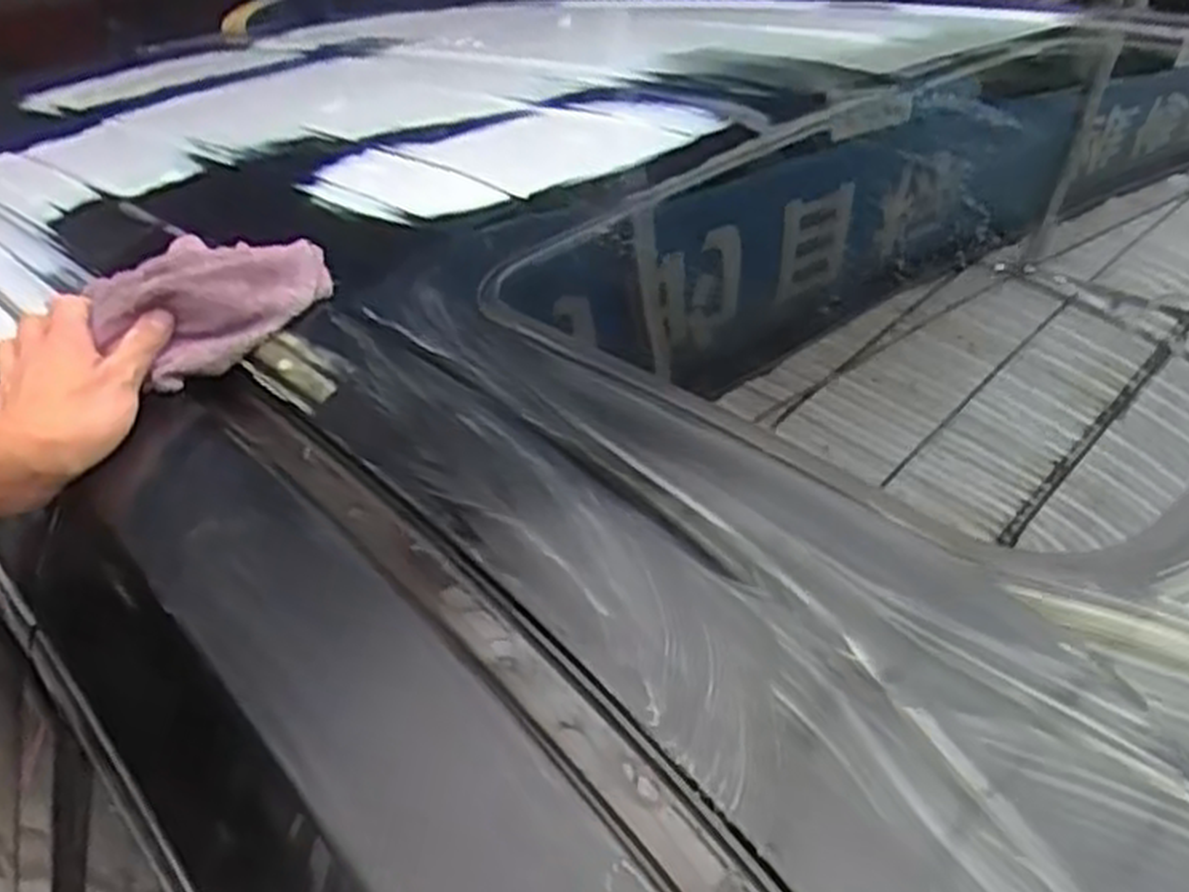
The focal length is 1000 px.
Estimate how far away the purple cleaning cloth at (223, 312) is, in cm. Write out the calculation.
Edges: (105, 350), (313, 243)
Actual size: about 15.3 cm
Apparent size = sqrt((313 - 105)^2 + (350 - 243)^2) = 234 px
Distance from the camera = focal length * actual size / apparent size = 1000 * 15.3 / 234 = 65.4 cm
